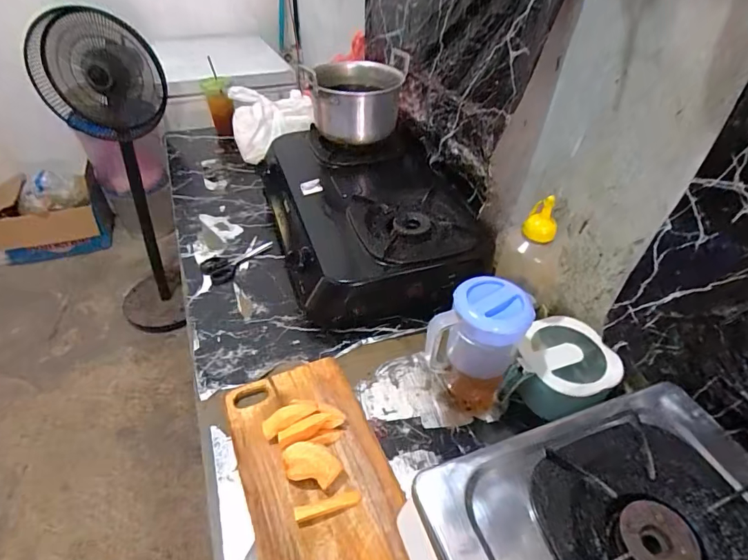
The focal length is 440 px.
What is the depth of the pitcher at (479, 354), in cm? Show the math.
Opposite edges: (512, 282), (453, 402)
Physical size ≈ 19.2 cm
Size in the image = √((512 - 453)² + (402 - 282)²) = 134 px
Distance = focal length · physical size / size in the image = 440 · 19.2 / 134 = 63.0 cm
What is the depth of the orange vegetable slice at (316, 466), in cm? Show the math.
Opposite edges: (283, 466), (342, 466)
Physical size ≈ 7.3 cm
Size in the image = 342 - 283 = 59 px
Distance = focal length · physical size / size in the image = 440 · 7.3 / 59 = 54.4 cm
